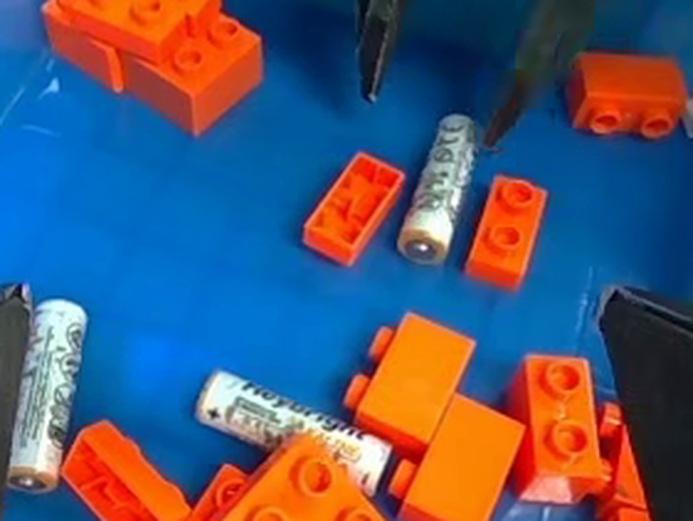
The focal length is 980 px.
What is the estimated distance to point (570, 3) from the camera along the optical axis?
0.25 metres

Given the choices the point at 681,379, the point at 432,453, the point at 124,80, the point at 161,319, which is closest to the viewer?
the point at 681,379

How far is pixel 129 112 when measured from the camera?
28.7 centimetres

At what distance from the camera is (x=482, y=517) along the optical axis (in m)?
0.22

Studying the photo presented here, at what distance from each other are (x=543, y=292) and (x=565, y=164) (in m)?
0.05

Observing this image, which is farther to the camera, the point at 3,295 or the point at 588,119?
the point at 588,119

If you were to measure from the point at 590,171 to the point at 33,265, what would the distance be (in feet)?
0.53

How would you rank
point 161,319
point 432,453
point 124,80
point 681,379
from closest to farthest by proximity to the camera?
point 681,379
point 432,453
point 161,319
point 124,80

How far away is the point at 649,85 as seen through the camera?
297mm

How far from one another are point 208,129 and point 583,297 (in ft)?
0.38

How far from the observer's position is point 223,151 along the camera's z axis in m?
0.28

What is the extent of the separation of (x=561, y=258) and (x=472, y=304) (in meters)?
0.03

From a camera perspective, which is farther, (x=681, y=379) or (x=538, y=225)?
(x=538, y=225)

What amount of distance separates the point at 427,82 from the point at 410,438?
0.12 meters

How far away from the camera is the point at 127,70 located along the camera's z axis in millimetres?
283

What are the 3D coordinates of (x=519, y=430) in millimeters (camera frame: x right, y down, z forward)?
(39, 39, 230)

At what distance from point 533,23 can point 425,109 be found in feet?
0.17

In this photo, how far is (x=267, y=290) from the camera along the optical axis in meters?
0.26

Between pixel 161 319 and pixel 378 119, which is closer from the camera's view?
pixel 161 319

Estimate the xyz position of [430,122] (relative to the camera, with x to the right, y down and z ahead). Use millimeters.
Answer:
(24, -41, 297)

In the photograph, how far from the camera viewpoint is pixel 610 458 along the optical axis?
23.5 cm

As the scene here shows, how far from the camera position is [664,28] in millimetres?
300

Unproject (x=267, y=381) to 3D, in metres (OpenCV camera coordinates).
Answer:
(-0.020, 0.030, 0.244)
